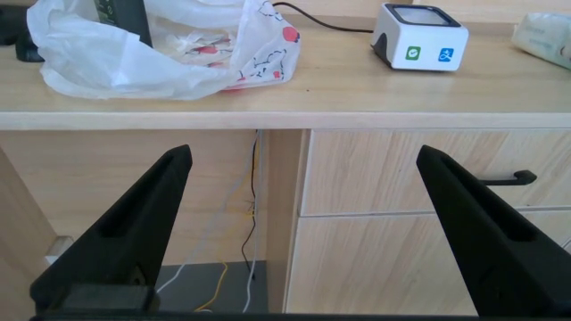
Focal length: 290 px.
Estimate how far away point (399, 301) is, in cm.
54.9
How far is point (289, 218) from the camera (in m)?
0.42
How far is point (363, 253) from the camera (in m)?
0.45
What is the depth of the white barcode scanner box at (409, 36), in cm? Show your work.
True size ≈ 12.4 cm
Edge pixels: (373, 35), (467, 40)
Size in pixels = √((467 − 373)² + (40 − 35)²) = 94 px
Depth = focal length × true size ÷ size in pixels = 290 × 12.4 ÷ 94 = 38.3 cm
